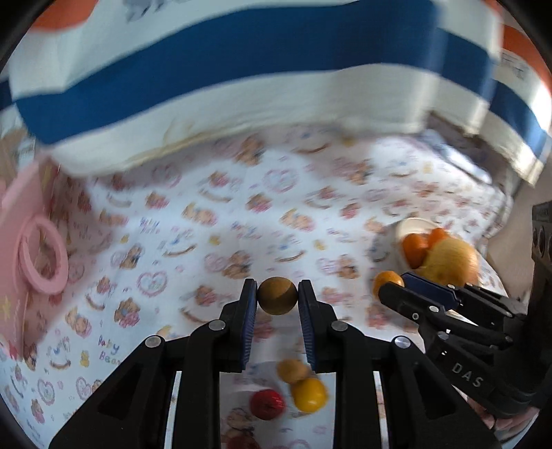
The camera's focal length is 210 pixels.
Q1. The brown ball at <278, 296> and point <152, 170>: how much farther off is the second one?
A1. 8.9 cm.

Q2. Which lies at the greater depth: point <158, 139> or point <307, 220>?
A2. Point <307, 220>.

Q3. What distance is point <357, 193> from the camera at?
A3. 25.7 cm.

